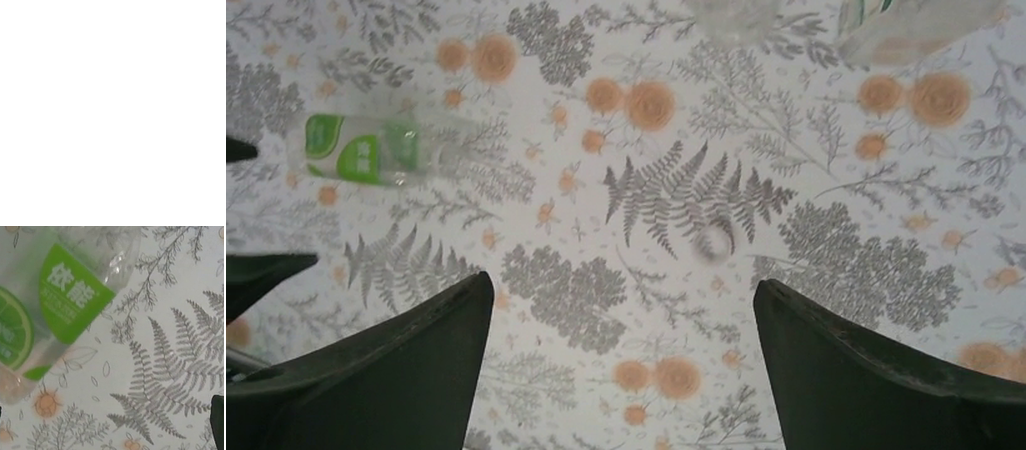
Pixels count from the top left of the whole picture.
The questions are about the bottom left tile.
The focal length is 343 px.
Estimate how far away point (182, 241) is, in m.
0.234
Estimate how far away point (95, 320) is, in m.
0.250
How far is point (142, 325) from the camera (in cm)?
25.4
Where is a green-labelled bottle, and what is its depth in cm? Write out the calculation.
Pixel: (43, 305)
Edges: (28, 248), (103, 308)
Size in the image = √((103 − 28)² + (308 − 248)²) = 96 px
Actual size ≈ 5.2 cm
Depth = focal length × actual size / size in the image = 343 × 5.2 / 96 = 18.6 cm
